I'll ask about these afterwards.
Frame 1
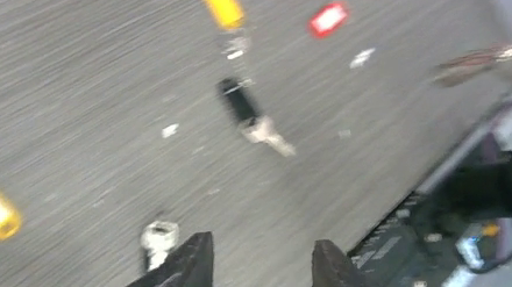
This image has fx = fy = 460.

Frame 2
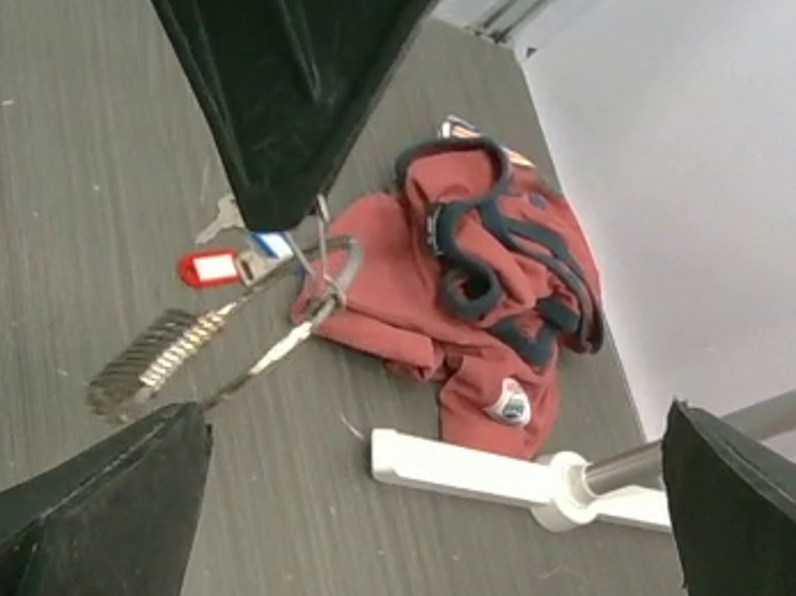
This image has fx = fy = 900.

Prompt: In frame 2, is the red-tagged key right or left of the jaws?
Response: left

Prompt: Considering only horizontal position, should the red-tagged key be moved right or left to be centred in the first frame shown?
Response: left

